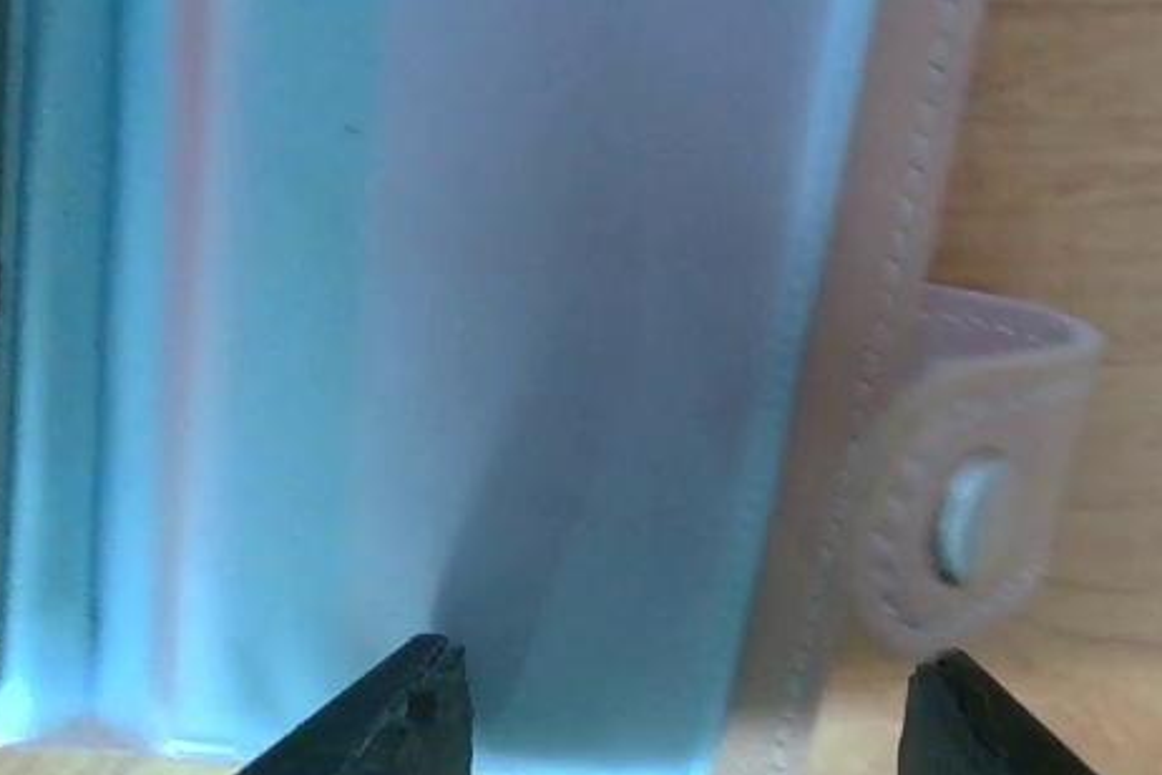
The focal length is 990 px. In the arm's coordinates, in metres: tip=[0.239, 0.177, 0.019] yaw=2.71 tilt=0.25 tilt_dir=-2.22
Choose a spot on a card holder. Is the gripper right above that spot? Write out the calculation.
Card holder: at (521, 84)
Going straight down, the gripper lands at: (699, 672)
Gap right in the image ≈ -0.014 m
Gap up in the image ≈ 0.056 m
Image right, in the arm's axes = (cos(yaw), sin(yaw)) = (cos(2.71), sin(2.71)) = (-0.908, 0.418)
Image up, in the arm's axes = (-sin(yaw), cos(yaw)) = (-0.418, -0.908)
Move = gap right * image right + gap up * image up = -0.014 * (-0.908, 0.418) + 0.056 * (-0.418, -0.908) = (-0.011, -0.057) m
Target = tip + move = (0.239, 0.177) + (-0.011, -0.057) = (0.228, 0.120) m
Distance to move = sqrt((-0.011)^2 + (-0.057)^2) = 0.058 m
Lined up (within 0.02 m)? 0.058 >= 0.02, so no
